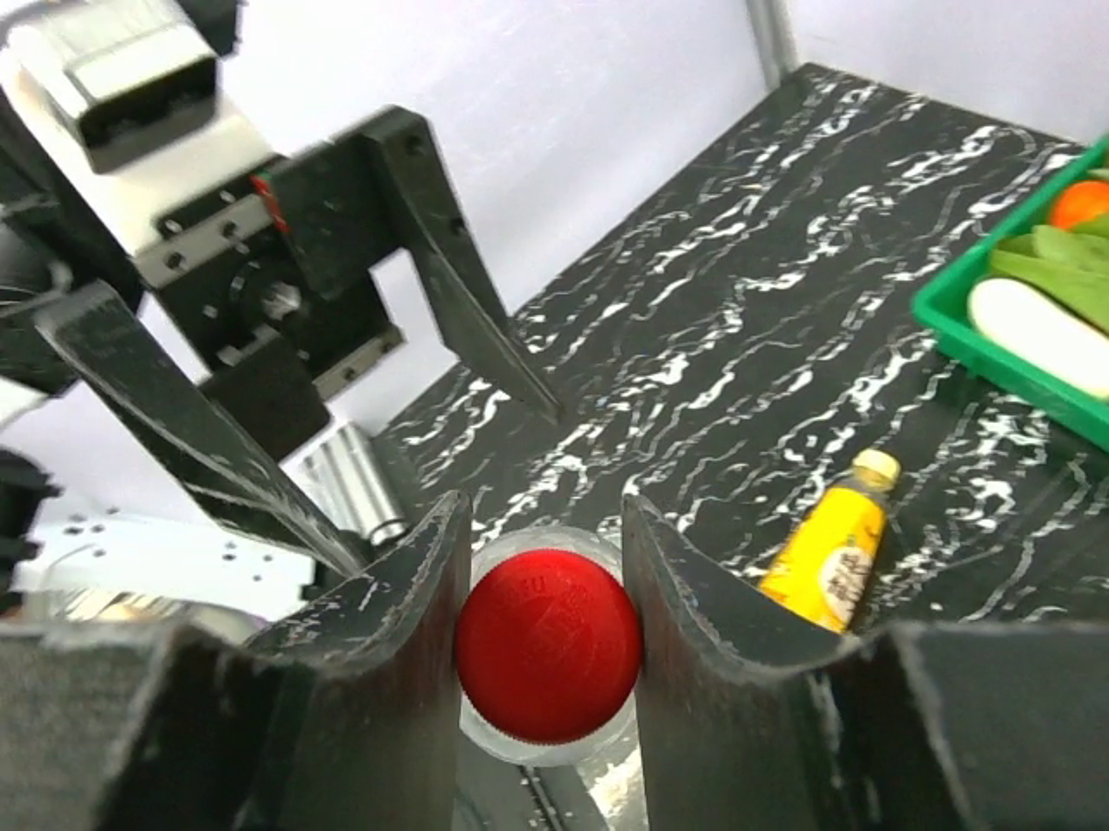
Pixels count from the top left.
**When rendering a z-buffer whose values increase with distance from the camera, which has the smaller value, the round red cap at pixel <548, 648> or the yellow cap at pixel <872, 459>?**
The round red cap.

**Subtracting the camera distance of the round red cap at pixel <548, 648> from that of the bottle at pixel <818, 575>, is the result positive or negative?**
Positive.

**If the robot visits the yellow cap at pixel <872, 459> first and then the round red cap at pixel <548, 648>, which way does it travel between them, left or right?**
Left.

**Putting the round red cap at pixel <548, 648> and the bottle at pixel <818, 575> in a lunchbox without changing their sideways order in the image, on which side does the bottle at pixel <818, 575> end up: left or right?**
Right.

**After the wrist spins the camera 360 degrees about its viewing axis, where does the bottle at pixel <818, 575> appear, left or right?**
Right.

